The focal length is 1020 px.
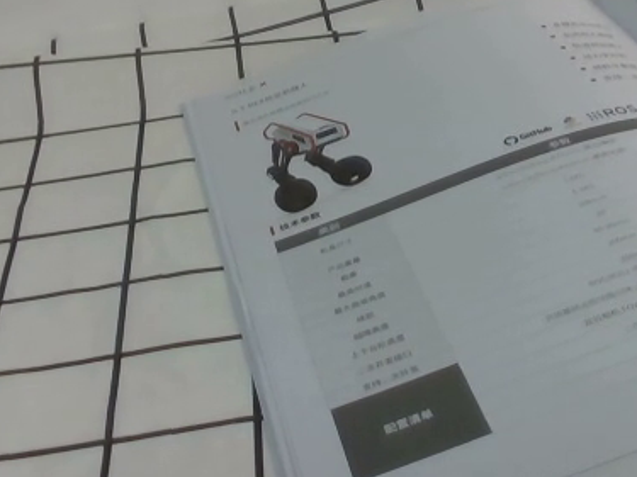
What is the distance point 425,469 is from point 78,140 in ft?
0.829

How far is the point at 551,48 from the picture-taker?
0.479 metres

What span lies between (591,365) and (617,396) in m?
0.014

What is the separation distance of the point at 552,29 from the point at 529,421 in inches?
9.67

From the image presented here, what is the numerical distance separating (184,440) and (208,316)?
59 millimetres

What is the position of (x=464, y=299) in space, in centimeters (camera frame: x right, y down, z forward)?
(5.1, 2.1, 35.7)

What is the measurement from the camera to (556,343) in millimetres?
333

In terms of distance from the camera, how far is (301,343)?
357 millimetres

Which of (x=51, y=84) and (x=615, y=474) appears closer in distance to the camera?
(x=615, y=474)

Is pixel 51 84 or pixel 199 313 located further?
pixel 51 84

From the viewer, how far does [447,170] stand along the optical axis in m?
0.417

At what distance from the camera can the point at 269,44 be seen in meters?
0.527

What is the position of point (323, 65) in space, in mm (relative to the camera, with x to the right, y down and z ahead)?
(3, -84, 501)

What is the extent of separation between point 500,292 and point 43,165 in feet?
0.734

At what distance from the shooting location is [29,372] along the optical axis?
365 mm

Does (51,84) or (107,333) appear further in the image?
(51,84)

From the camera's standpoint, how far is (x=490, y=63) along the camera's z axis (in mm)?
476

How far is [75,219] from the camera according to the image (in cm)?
43.4

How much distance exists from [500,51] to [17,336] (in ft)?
0.830

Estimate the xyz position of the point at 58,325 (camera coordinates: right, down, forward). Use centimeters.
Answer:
(-9.6, 3.2, 38.3)

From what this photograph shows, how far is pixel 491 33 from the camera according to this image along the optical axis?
1.633 feet
